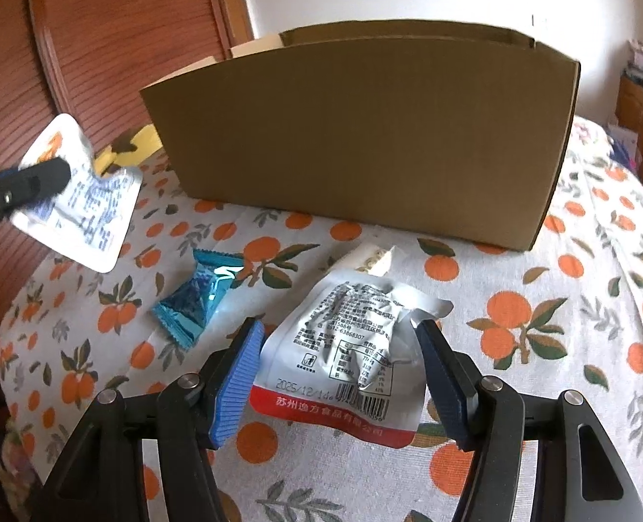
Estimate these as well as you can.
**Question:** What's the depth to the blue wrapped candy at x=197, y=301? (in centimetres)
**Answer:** approx. 16.6 centimetres

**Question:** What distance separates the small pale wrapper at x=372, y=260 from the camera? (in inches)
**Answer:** approx. 6.3 inches

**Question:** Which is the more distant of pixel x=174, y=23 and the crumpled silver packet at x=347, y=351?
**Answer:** pixel x=174, y=23

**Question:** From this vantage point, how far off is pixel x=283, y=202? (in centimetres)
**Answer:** approx. 22.2 centimetres

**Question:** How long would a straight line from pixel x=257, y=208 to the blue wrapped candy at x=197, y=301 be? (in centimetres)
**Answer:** approx. 10.1 centimetres

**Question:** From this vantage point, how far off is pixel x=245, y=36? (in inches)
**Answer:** approx. 62.2 inches

